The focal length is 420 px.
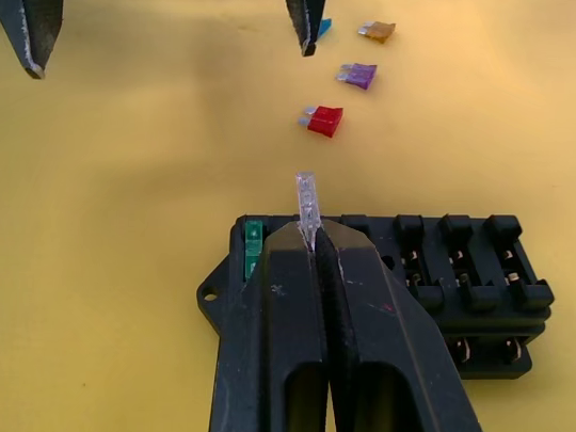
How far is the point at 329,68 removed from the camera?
0.237 metres

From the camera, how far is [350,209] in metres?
0.179

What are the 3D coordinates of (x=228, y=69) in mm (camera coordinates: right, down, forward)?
(-33, -82, 231)

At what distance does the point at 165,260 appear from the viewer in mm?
157

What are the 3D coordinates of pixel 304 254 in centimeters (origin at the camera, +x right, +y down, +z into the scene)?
(0.3, 0.7, 7.5)

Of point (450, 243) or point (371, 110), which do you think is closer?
point (450, 243)

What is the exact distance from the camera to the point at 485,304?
0.128 meters

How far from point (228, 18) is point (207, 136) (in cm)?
10.9

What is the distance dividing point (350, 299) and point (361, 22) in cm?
24.7

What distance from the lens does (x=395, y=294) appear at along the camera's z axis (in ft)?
0.227

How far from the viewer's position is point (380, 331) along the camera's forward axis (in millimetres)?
62

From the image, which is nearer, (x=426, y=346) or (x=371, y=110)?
(x=426, y=346)

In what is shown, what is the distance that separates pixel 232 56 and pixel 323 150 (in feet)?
0.293

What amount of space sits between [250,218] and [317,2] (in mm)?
75

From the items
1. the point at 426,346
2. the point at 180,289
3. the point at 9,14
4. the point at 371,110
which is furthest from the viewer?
the point at 371,110

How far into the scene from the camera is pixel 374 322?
0.205ft

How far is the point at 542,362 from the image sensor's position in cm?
14.9

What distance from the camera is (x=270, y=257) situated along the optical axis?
7.4cm

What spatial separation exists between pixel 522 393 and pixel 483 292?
0.043m

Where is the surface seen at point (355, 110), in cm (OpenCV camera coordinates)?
(3.5, -5.5, 21.7)

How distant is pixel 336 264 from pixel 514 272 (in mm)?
93

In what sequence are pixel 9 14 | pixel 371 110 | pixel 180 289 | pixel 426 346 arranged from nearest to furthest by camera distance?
pixel 426 346 → pixel 9 14 → pixel 180 289 → pixel 371 110

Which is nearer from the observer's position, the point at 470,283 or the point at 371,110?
the point at 470,283
